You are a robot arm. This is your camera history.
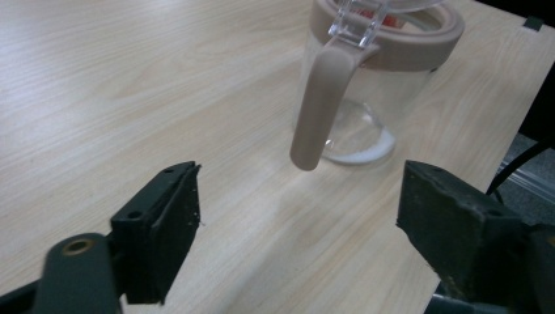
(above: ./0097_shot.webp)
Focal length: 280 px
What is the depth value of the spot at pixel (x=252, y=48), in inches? Approx. 10.9 inches
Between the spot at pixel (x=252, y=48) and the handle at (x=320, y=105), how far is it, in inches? Approx. 6.9 inches
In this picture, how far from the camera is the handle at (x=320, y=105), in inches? Approx. 5.1 inches
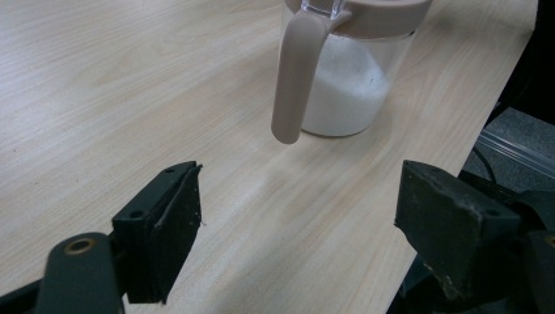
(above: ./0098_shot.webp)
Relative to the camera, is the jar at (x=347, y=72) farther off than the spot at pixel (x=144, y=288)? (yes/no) Yes
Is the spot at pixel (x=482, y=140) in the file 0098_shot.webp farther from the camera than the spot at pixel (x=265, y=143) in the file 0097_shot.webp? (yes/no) Yes
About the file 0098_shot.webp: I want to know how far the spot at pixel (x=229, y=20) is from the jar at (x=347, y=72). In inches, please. Approx. 7.0 inches
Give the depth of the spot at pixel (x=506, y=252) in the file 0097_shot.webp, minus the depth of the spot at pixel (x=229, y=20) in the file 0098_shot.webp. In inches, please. -8.7 inches
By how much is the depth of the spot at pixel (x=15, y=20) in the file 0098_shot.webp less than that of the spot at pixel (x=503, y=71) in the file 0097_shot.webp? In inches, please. 2.3 inches
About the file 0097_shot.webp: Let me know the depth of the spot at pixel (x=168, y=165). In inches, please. Approx. 7.0 inches
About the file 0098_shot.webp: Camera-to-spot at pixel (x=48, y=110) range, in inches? Approx. 7.4 inches
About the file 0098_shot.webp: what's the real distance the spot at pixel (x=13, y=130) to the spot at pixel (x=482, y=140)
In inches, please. Approx. 48.5 inches
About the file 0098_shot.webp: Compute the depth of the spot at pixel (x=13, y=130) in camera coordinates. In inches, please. Approx. 6.9 inches
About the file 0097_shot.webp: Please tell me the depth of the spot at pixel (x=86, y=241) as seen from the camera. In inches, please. Approx. 2.6 inches
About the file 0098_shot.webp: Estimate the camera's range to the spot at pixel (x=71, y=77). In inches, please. Approx. 8.3 inches
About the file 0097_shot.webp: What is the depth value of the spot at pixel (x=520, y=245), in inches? Approx. 2.5 inches
